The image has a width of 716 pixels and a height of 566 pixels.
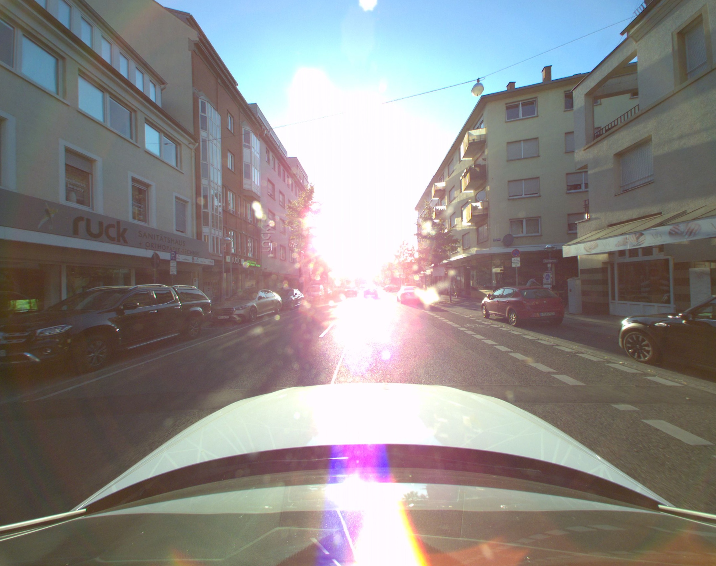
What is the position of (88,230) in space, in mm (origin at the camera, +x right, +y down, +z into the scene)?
(-8607, -1571, 8411)

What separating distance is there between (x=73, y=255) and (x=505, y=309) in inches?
592

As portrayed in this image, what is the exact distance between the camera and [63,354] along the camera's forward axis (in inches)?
200

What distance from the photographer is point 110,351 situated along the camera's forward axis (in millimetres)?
5826

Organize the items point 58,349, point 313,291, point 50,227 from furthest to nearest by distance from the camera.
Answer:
1. point 313,291
2. point 50,227
3. point 58,349

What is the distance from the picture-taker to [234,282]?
1968 cm

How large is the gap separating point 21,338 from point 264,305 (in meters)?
8.96

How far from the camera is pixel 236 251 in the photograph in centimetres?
2004

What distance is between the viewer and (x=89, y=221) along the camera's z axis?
8399 mm

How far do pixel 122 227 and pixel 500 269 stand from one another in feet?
89.8

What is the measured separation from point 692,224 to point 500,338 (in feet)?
19.1

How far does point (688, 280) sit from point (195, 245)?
19412 millimetres

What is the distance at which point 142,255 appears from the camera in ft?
33.7

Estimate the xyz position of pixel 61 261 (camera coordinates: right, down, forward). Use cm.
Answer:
(-946, -63, 842)

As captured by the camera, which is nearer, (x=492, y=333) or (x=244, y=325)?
(x=492, y=333)

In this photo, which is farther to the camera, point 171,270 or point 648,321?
point 171,270

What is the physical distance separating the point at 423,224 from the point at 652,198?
1555 centimetres

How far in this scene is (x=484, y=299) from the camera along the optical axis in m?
12.4

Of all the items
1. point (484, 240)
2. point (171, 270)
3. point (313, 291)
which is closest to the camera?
point (171, 270)

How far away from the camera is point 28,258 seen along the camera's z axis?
756 cm

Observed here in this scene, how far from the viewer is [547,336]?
7820 mm

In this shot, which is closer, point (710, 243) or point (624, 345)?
point (624, 345)

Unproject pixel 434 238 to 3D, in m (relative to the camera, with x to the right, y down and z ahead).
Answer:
(6.01, -3.58, 22.51)
